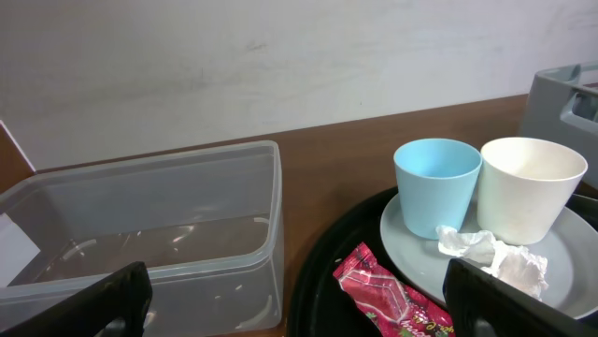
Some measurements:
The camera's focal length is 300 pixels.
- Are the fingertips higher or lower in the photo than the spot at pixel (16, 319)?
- higher
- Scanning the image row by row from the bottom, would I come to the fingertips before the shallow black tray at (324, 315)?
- no
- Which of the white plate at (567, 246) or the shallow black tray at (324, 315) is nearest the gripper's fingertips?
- the shallow black tray
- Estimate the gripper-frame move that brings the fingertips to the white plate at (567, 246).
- right 25.0 cm / down 11.5 cm / forward 14.9 cm
